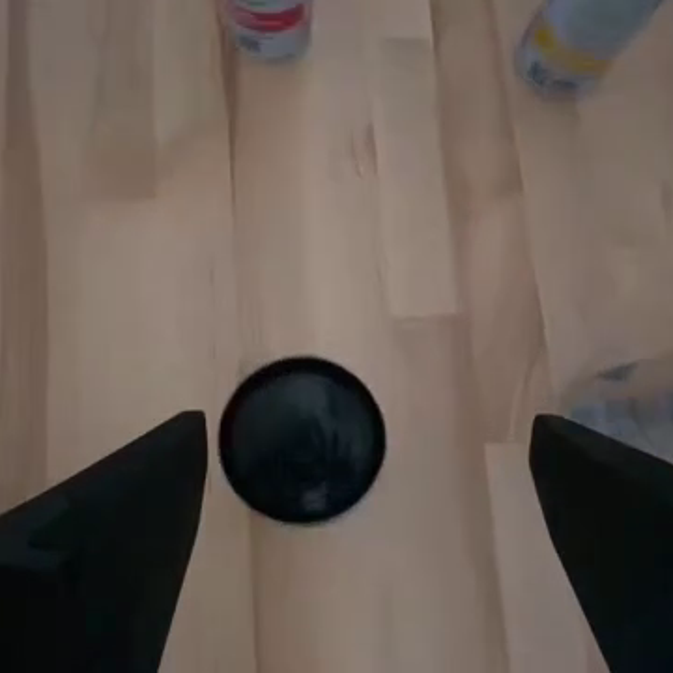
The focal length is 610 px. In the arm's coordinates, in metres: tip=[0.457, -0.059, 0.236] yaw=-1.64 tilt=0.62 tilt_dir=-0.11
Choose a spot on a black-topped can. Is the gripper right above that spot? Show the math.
Black-topped can: at (301, 440)
Spot straight below the gripper: (352, 475)
Gap right in the image ≈ -0.017 m
Gap up in the image ≈ 0.011 m
Image right, in the arm's axes = (cos(yaw), sin(yaw)) = (cos(-1.64), sin(-1.64)) = (-0.069, -0.998)
Image up, in the arm's axes = (-sin(yaw), cos(yaw)) = (0.998, -0.069)
Move = gap right × image right + gap up × image up = -0.017 × (-0.069, -0.998) + 0.011 × (0.998, -0.069) = (0.012, 0.016) m
Goal = tip + move = (0.457, -0.059) + (0.012, 0.016) = (0.469, -0.043) m
Length of the move = √(0.012² + 0.016²) = 0.02000 m
Lined up (within 0.02 m)? 0.02000 ≥ 0.02, so no
